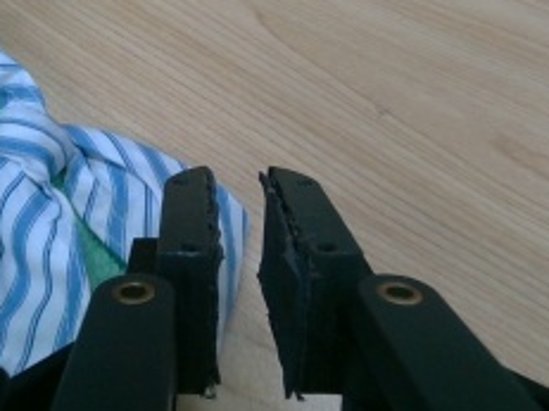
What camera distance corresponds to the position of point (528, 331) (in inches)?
5.89

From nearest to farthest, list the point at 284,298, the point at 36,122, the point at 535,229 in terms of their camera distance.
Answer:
the point at 284,298 < the point at 36,122 < the point at 535,229

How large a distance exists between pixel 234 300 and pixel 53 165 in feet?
0.19

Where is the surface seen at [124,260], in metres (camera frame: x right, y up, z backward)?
(-0.033, -0.012, -0.110)

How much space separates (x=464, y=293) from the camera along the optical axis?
0.15 meters

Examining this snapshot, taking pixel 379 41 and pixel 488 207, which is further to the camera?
pixel 379 41

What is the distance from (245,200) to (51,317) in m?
0.07

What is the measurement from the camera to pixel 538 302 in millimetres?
153

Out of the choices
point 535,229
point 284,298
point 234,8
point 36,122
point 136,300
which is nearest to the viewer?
point 136,300

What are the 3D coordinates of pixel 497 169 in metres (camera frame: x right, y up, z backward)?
(0.067, 0.011, -0.169)

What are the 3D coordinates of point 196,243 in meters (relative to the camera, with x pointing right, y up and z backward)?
(-0.012, -0.006, -0.077)

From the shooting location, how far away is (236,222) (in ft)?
0.45

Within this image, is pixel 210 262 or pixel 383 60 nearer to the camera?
pixel 210 262

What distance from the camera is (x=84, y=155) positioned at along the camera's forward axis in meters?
0.13

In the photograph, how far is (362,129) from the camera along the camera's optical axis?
169 millimetres

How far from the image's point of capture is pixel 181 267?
0.245ft

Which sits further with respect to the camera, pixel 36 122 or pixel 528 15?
pixel 528 15

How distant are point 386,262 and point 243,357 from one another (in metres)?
0.05

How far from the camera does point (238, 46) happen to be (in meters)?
0.18

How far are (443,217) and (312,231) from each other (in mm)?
89

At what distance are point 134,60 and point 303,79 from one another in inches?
2.28

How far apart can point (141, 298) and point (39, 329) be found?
0.04 metres

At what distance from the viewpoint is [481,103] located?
178 millimetres
